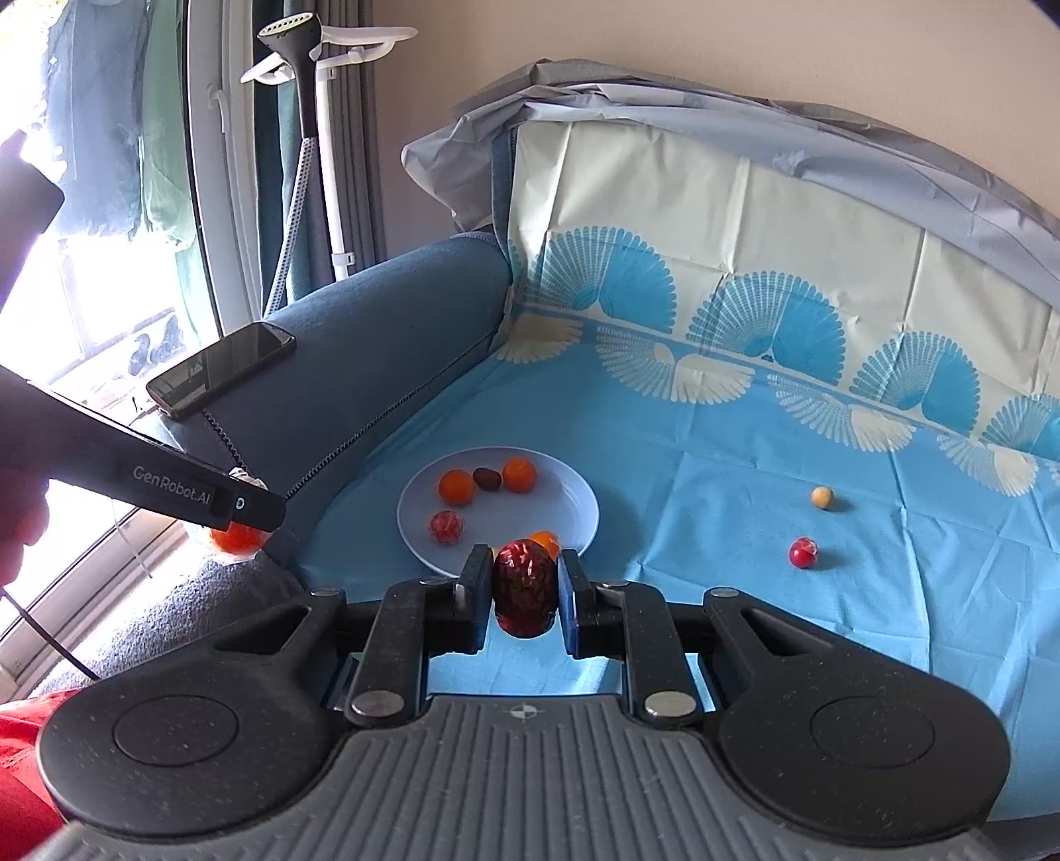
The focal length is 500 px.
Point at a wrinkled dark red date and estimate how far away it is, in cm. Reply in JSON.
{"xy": [524, 569], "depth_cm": 12.7}
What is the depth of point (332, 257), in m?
0.945
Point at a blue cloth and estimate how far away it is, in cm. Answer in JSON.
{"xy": [936, 569], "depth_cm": 42.1}
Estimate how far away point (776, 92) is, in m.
0.647
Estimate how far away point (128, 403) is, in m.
0.402
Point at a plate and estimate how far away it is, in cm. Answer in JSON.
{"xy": [561, 503], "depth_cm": 51.8}
